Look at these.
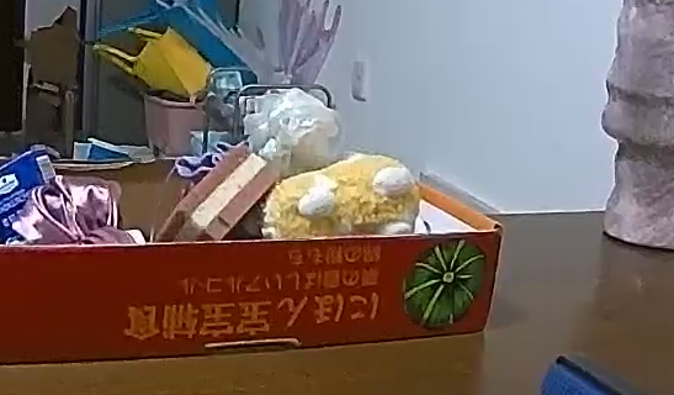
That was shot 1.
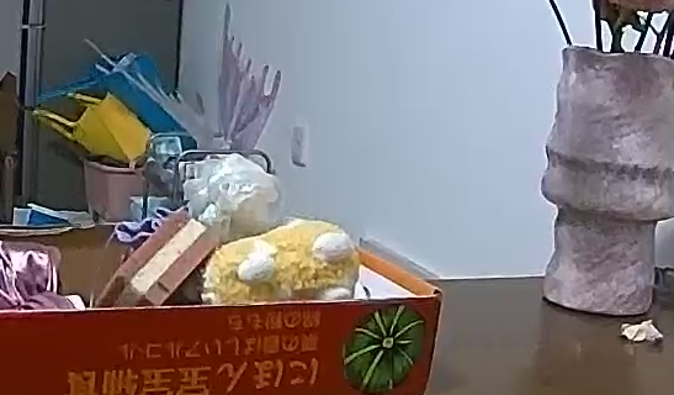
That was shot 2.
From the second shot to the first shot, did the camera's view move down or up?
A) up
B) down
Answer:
B
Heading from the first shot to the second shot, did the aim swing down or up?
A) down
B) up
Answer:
B
